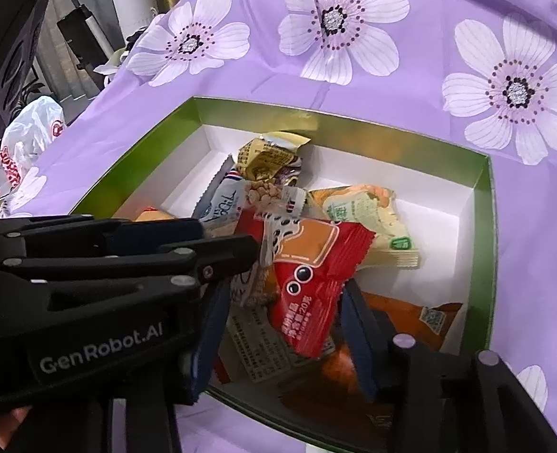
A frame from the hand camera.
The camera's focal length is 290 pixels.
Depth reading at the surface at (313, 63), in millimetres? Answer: 412 mm
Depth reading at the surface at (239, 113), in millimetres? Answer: 246 mm
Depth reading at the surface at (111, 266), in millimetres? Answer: 73 mm
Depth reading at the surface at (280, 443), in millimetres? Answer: 137 mm
